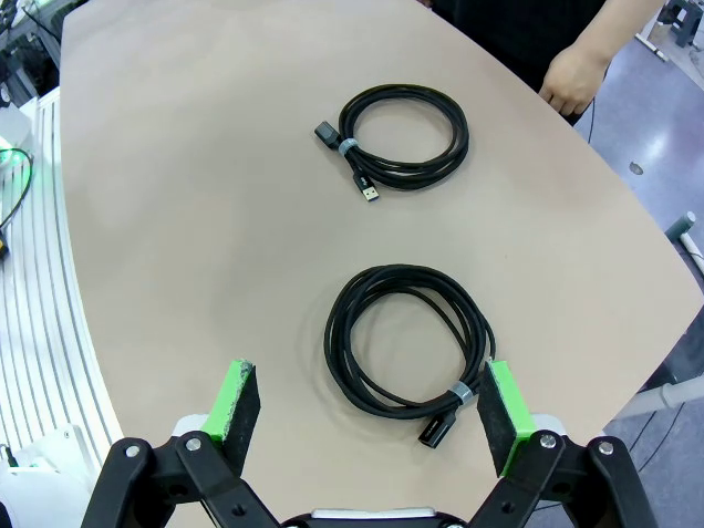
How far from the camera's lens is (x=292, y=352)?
1.070 ft

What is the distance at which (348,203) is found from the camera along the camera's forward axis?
38.6 cm

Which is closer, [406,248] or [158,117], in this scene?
[406,248]

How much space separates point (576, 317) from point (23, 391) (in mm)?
737

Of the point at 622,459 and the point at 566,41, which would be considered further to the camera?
the point at 566,41

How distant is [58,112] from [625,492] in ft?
3.481

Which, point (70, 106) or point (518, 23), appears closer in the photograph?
point (70, 106)

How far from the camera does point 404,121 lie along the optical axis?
43.3cm

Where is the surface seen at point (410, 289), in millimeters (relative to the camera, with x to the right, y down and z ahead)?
(50, 22, 344)

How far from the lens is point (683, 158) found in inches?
62.05

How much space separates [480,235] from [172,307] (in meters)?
0.300

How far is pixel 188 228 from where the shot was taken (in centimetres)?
38.0

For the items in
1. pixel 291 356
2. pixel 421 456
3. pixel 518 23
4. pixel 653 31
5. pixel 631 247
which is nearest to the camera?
pixel 421 456

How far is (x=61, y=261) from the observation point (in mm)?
533

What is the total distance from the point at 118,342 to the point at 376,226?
27.2 centimetres

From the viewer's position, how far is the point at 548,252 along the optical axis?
36.1 cm

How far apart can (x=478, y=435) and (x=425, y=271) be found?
0.474ft

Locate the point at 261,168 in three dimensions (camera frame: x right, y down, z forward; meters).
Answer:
(-0.095, -0.101, 0.408)

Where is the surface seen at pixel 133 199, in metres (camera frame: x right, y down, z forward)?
(-0.245, -0.073, 0.398)

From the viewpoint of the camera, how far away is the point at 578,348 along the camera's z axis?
1.050ft

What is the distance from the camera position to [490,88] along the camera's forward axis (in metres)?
0.460

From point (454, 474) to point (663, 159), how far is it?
2118mm

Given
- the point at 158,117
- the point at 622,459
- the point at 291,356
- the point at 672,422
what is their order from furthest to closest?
1. the point at 672,422
2. the point at 158,117
3. the point at 291,356
4. the point at 622,459
